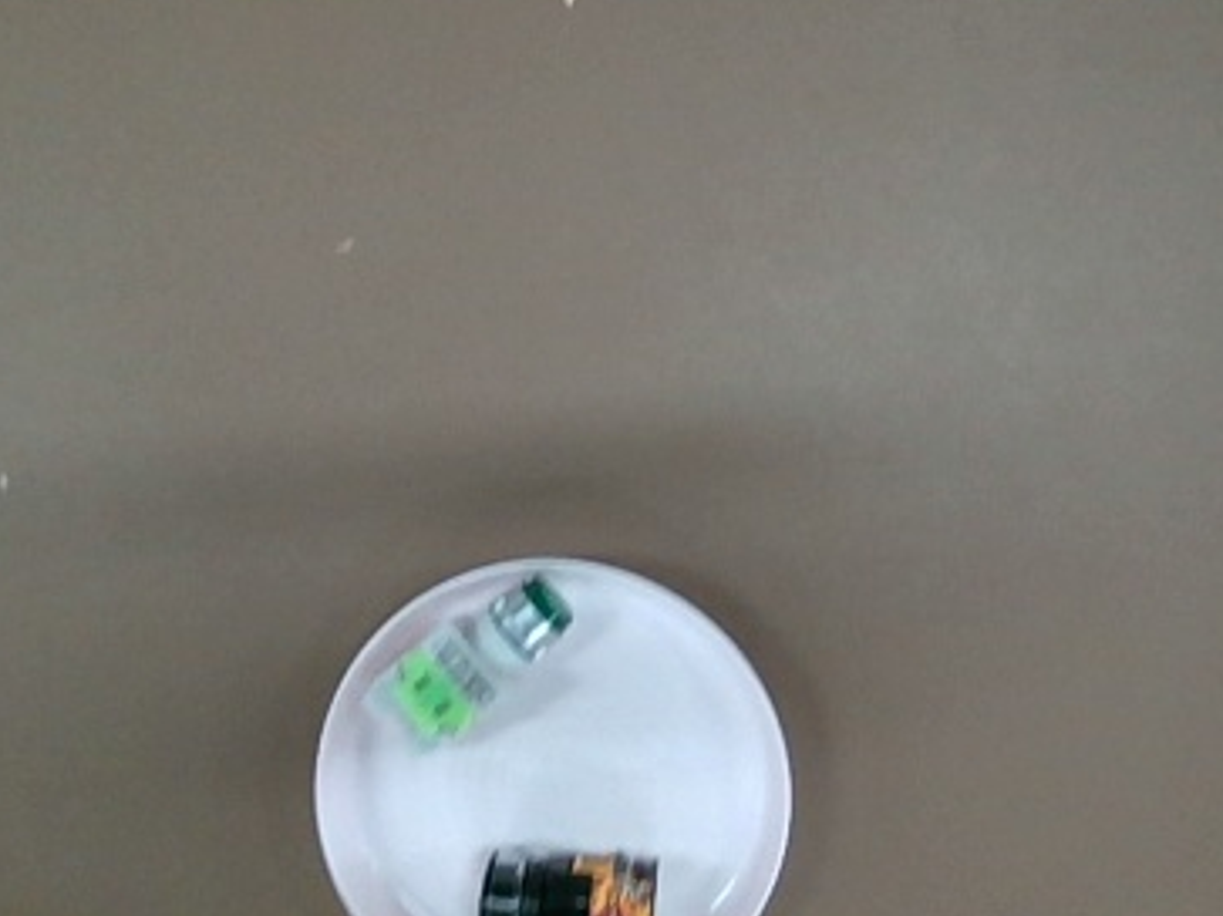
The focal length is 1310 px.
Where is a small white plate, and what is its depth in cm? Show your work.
Location: (631, 742)
Edges: (318, 794), (790, 794)
Size in the image = 790 − 318 = 472 px
Real size ≈ 18.3 cm
Depth = focal length × real size / size in the image = 1310 × 18.3 / 472 = 50.8 cm
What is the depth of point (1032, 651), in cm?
51.0
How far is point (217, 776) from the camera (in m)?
0.523
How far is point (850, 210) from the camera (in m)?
0.498
